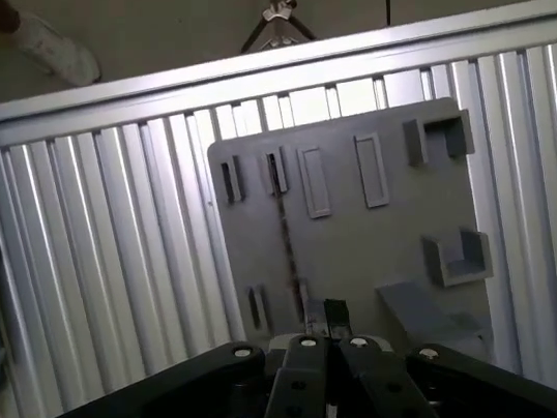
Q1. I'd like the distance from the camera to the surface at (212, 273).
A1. About 0.351 metres.

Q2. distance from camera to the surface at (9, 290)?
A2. About 0.359 metres.

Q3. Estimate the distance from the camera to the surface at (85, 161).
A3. About 0.346 metres.

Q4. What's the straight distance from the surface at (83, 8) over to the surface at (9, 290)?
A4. About 0.995 metres.

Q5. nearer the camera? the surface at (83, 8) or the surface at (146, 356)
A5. The surface at (146, 356).

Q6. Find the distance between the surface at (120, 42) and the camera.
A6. About 1.096 metres.

